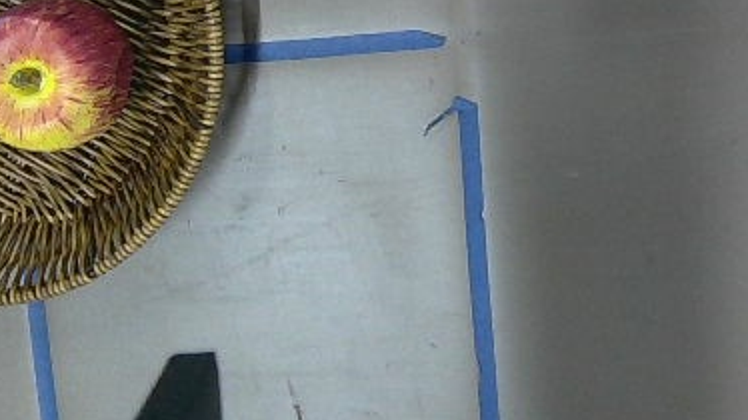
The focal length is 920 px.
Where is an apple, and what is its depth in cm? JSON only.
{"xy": [49, 67], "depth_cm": 40.5}
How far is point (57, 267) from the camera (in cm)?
45.8
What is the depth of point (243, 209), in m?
0.476
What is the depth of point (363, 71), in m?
0.464
